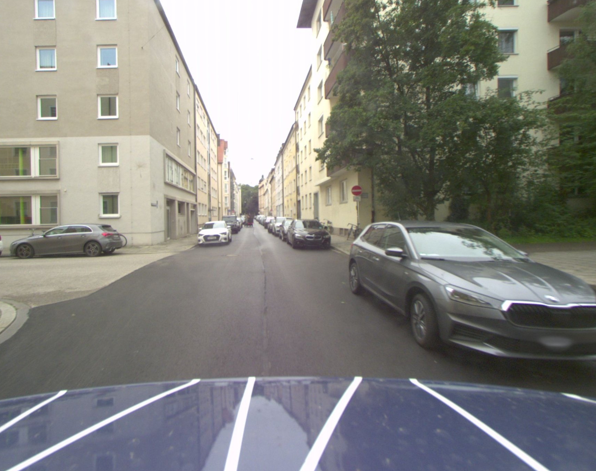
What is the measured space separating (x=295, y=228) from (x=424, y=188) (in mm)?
6162

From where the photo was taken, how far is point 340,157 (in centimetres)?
1615

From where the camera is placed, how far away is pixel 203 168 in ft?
112

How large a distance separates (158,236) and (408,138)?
14290mm

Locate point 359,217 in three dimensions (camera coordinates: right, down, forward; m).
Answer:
(3.37, -1.05, 18.87)

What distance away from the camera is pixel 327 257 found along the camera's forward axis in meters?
13.2

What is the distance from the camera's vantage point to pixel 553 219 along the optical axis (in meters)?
15.7

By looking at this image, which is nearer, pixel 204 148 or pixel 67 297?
pixel 67 297

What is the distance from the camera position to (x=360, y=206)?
1879cm

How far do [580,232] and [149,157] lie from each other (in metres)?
20.3

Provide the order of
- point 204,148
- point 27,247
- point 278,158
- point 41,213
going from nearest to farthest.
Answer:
point 27,247
point 41,213
point 204,148
point 278,158

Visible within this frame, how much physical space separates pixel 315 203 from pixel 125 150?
18.8 meters

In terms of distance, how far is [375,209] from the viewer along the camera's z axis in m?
19.0

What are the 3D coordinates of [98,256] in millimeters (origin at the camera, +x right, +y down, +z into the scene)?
(-8206, 897, 11912)

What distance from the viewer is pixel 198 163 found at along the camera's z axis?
30499 millimetres

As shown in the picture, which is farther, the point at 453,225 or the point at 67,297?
the point at 453,225

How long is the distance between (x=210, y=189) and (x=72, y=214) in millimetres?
25394

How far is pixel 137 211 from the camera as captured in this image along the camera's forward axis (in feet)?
53.4

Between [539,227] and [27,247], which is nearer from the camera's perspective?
[27,247]

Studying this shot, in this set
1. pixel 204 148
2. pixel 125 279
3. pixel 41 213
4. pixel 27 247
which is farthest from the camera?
pixel 204 148

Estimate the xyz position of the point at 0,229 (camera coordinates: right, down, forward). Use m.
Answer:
(-16.41, -0.28, 15.12)

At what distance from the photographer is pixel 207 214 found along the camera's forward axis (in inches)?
1483

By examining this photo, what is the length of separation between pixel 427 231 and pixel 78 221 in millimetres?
18032
